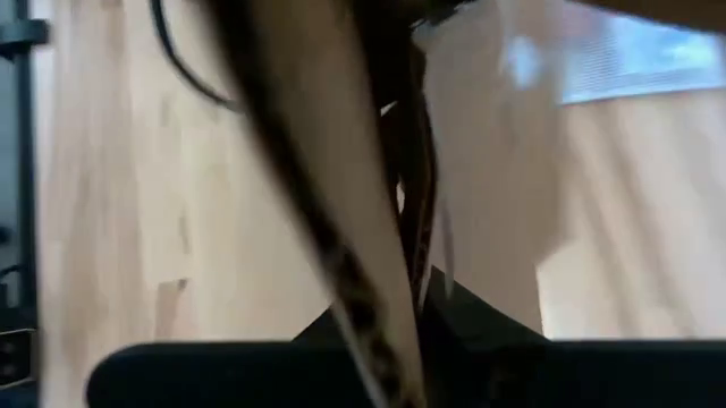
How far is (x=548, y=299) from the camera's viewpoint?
332 millimetres

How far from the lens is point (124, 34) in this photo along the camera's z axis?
1.276ft

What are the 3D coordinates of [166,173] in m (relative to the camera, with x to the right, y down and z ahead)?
(-0.193, -0.030, 0.361)

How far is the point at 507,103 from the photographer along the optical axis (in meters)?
0.364

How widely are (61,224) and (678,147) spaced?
60.9 centimetres

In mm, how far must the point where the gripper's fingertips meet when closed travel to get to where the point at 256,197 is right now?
272

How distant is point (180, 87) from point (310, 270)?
23.1cm

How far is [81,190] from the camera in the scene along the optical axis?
35.9 cm

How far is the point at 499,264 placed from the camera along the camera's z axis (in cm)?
33.5

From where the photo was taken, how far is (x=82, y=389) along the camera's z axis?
0.324 m

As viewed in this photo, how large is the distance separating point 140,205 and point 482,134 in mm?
341

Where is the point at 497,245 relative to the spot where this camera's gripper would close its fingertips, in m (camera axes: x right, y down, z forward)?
(0.114, 0.019, 0.230)

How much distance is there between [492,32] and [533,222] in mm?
201

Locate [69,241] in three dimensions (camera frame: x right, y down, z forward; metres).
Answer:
(-0.280, 0.036, 0.350)

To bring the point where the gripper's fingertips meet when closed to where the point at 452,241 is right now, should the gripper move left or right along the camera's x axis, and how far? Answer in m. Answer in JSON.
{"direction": "right", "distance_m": 0.073}

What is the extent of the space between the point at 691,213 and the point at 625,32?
0.190 m

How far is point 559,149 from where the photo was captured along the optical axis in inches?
14.11

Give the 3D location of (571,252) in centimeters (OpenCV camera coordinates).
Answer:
(19.5, 4.4, 34.1)

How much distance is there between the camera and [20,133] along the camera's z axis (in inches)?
14.58

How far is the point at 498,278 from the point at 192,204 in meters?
0.296

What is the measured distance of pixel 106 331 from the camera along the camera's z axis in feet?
1.096

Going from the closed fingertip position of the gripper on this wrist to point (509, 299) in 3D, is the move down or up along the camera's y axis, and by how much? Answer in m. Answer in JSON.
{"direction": "down", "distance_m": 0.066}
